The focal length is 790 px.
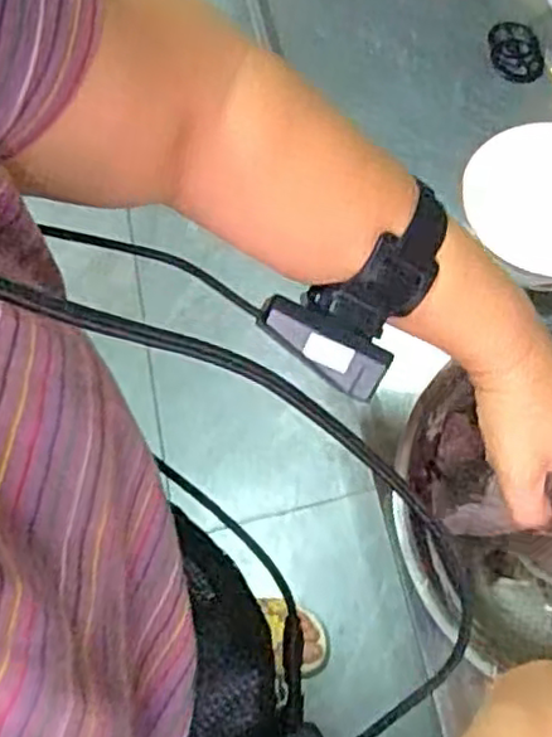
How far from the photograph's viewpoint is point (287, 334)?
1.297ft

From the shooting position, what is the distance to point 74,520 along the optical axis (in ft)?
0.822

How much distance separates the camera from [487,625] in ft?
1.632

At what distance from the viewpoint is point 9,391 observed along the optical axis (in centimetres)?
22.7

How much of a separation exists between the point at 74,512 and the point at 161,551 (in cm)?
8.0

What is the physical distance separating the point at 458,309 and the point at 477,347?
25 mm

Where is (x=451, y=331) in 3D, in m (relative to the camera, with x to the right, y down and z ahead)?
(0.091, -0.019, 0.397)

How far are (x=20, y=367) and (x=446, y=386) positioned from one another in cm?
32.5

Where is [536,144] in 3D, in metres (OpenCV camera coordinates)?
(0.199, -0.172, 0.572)

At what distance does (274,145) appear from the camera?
333 millimetres

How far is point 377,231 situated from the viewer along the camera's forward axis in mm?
365

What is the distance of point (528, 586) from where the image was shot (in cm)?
51.1

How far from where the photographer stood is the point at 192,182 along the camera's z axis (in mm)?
344

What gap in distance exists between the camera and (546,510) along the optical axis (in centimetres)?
41.9

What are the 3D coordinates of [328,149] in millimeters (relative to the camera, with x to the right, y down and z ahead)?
(23, -97, 339)
